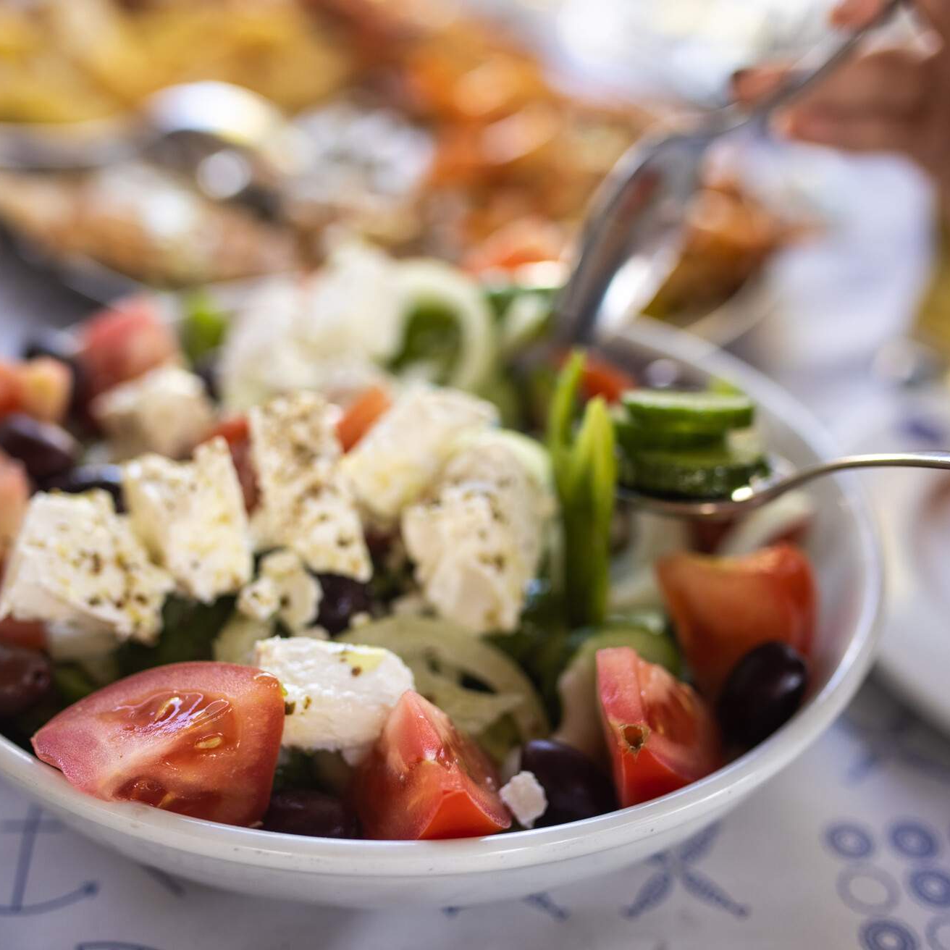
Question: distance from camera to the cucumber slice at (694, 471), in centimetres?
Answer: 33 cm

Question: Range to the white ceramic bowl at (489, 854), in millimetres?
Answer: 260 mm

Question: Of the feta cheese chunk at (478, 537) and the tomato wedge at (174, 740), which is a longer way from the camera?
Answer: the feta cheese chunk

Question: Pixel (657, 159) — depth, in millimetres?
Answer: 397 mm

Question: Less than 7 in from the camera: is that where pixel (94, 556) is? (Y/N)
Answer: N

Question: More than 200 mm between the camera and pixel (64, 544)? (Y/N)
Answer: Y

